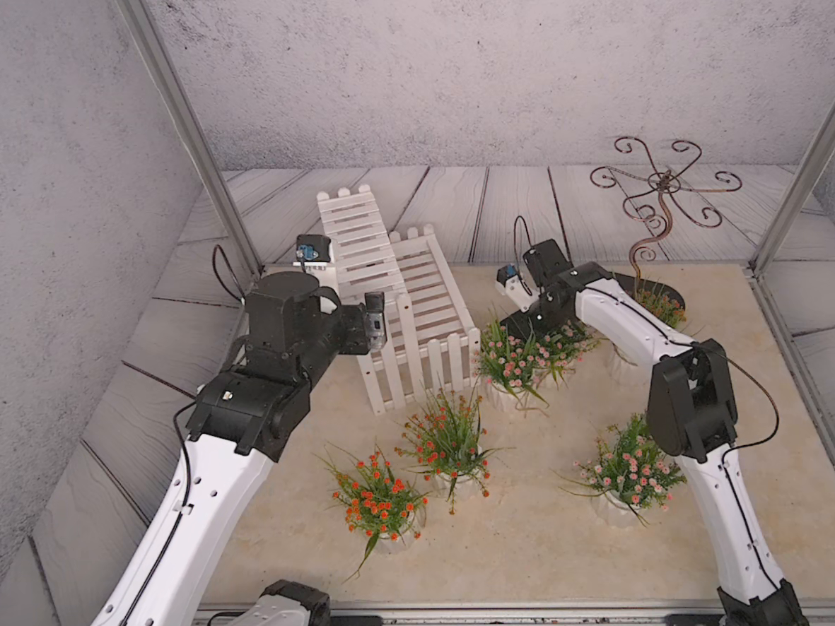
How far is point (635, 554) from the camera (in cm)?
82.8
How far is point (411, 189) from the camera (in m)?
1.116
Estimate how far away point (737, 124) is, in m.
1.006
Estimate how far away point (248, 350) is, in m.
0.505
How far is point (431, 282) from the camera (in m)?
1.031
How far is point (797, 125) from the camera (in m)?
1.005
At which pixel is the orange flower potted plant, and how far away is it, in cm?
(376, 506), 72.2 cm
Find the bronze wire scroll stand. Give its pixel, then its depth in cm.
(662, 184), 92.5 cm
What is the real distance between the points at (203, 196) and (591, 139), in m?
0.775
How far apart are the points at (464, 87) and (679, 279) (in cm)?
64.0
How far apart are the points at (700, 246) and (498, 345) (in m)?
0.622
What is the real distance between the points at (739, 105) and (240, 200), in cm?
100.7
